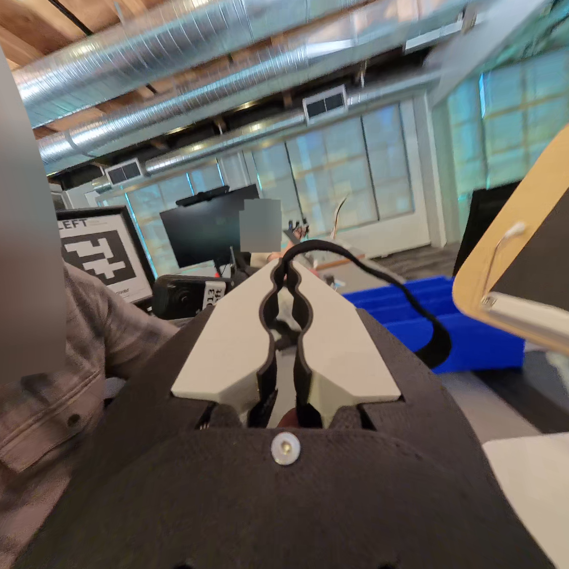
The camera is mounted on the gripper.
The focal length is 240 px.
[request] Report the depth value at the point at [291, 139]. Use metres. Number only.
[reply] 4.78
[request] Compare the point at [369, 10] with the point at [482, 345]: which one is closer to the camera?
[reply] point at [482, 345]
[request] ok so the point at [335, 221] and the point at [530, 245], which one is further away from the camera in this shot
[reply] point at [335, 221]
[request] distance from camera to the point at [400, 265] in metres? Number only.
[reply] 4.04
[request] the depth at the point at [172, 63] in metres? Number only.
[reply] 2.26
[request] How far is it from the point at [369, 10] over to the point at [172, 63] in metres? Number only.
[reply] 2.11
